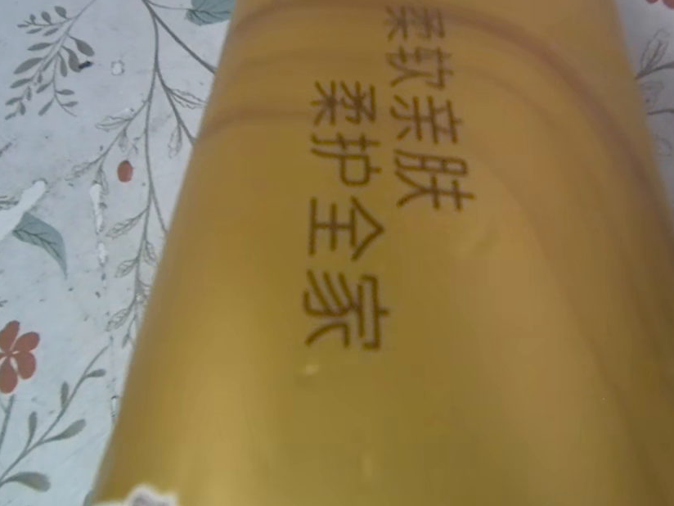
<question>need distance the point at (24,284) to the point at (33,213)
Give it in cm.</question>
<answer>approx 2.4 cm</answer>
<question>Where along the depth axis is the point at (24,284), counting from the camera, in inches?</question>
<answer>Approximately 7.9 in.</answer>
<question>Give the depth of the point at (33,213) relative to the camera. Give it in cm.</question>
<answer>The camera is 21.0 cm from the point at (33,213).</answer>
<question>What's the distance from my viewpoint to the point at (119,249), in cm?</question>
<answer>Roughly 19.8 cm from the viewpoint.</answer>
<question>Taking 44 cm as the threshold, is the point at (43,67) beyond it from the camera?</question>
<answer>No.</answer>
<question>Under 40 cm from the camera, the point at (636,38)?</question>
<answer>Yes.</answer>
